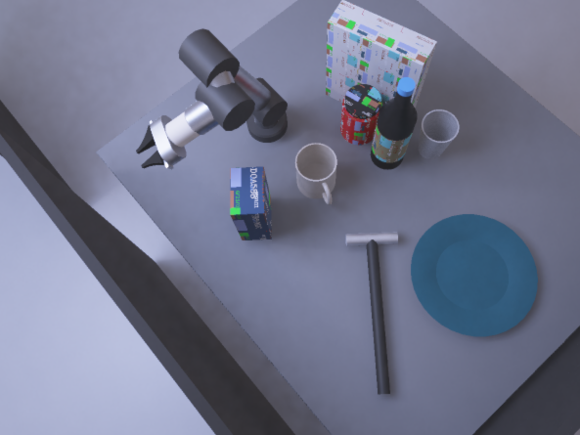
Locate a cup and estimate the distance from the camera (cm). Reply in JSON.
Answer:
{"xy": [436, 130], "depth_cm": 125.0}

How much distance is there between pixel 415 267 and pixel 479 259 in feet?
0.46

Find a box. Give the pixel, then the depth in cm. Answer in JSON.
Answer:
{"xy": [374, 54], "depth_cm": 108.8}

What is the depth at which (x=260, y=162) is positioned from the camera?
128.8 centimetres

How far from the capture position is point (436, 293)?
1.17 meters

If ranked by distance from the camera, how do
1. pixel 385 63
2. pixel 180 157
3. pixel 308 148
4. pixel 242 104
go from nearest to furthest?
pixel 242 104
pixel 180 157
pixel 385 63
pixel 308 148

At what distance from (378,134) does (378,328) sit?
1.308 ft

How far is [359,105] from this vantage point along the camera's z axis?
1169mm

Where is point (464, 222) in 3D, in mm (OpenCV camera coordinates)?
(378, 11, 1207)

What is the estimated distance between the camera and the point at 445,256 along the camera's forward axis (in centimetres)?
119.5

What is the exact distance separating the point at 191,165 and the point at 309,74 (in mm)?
364

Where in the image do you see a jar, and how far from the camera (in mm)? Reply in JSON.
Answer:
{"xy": [360, 113], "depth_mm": 1162}

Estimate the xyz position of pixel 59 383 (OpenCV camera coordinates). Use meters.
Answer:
(-0.812, 0.585, 1.967)

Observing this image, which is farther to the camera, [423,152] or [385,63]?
[423,152]

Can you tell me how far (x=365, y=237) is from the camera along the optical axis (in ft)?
3.92

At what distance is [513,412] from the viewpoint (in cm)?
105.4

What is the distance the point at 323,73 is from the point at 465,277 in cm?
58.5

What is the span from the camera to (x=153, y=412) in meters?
1.92

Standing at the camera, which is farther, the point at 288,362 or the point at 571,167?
the point at 571,167

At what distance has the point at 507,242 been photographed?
46.86 inches
